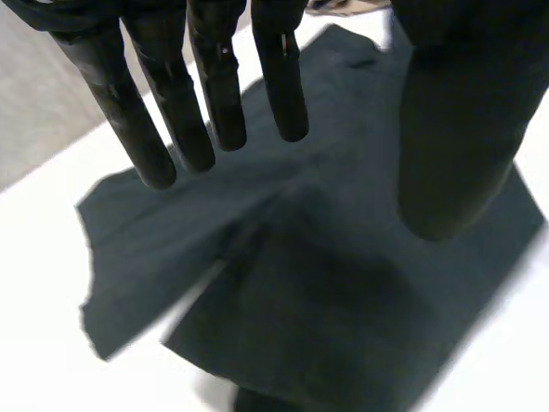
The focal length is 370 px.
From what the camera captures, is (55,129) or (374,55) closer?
(374,55)

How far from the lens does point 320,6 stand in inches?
27.63

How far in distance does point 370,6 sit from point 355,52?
0.580 feet

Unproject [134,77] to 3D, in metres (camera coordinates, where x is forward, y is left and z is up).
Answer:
(0.772, 0.296, 0.271)

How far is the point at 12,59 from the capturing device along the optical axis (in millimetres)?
636

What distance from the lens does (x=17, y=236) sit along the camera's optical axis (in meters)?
0.486

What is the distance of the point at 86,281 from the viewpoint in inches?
13.71

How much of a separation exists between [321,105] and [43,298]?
36.5 cm

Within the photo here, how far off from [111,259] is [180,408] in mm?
175

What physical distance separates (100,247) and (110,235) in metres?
0.017

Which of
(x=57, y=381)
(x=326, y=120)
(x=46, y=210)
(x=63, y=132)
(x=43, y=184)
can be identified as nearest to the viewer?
(x=57, y=381)

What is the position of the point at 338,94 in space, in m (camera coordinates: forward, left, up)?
(0.451, -0.079, 0.137)

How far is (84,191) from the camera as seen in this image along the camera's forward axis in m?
0.505

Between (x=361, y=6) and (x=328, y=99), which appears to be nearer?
(x=328, y=99)

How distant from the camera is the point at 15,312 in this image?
353 millimetres

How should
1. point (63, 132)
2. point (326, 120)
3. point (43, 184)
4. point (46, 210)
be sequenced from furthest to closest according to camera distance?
point (63, 132)
point (43, 184)
point (46, 210)
point (326, 120)

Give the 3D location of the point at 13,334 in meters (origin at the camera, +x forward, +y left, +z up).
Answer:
(0.329, 0.238, -0.117)

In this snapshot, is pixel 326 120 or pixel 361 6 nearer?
pixel 326 120

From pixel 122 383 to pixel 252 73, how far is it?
0.509 meters

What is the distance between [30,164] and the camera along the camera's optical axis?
69.2 centimetres

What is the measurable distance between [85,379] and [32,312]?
125mm

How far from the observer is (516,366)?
0.702ft

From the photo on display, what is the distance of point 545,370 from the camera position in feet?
0.679
